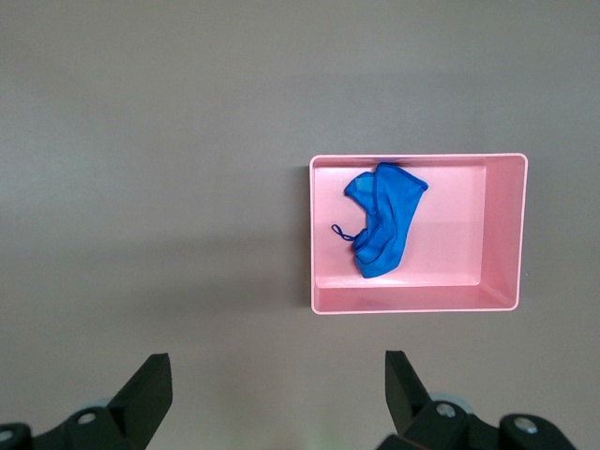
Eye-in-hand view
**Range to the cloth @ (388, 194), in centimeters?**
Around 60.1 cm.

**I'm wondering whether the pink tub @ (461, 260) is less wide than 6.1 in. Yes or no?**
No.

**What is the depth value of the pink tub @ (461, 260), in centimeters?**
Around 64.7 cm.

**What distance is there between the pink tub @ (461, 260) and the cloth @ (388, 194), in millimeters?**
Around 188 mm.

